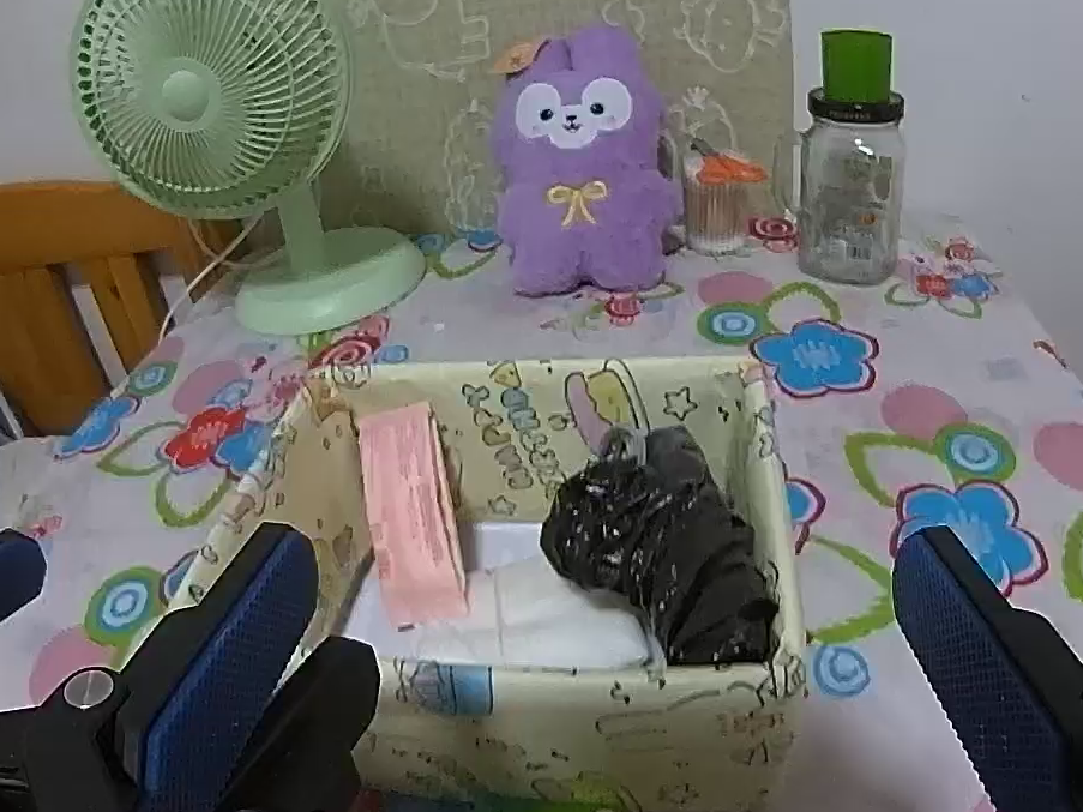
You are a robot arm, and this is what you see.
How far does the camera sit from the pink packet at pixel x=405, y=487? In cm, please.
Around 30.3 cm

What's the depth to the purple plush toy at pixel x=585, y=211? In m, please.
Around 0.544 m

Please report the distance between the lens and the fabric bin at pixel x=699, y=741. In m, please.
Around 0.187 m

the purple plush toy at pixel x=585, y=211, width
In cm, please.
Around 12.5 cm

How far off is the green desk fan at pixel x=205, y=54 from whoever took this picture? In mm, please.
Around 403 mm

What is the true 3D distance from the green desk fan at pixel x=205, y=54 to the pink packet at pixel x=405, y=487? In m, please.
Around 0.314 m

